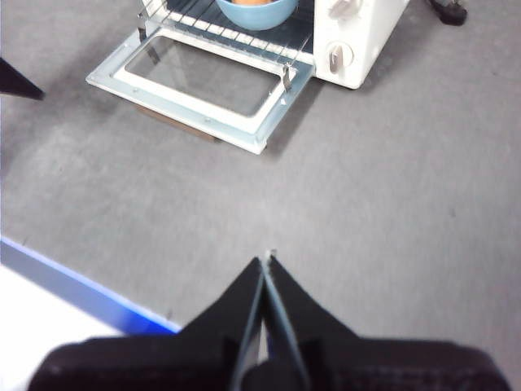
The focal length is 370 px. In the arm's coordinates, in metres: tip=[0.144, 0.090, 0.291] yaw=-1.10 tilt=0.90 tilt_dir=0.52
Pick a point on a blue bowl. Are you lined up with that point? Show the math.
Blue bowl: at (263, 16)
Spot straight below the gripper: (278, 358)
Error right in the picture ≈ -0.014 m
Error up in the picture ≈ 0.365 m
Picture right, in the arm's axes = (cos(yaw), sin(yaw)) = (cos(-1.10), sin(-1.10)) = (0.454, -0.891)
Picture up, in the arm's axes = (-sin(yaw), cos(yaw)) = (0.891, 0.454)
Move = error right · picture right + error up · picture up = -0.014 · (0.454, -0.891) + 0.365 · (0.891, 0.454) = (0.319, 0.178) m
Goal = tip + move = (0.144, 0.090) + (0.319, 0.178) = (0.463, 0.268) m
Length of the move = √(0.319² + 0.178²) = 0.365 m
Lined up (within 0.02 m)? 0.365 ≥ 0.02, so no
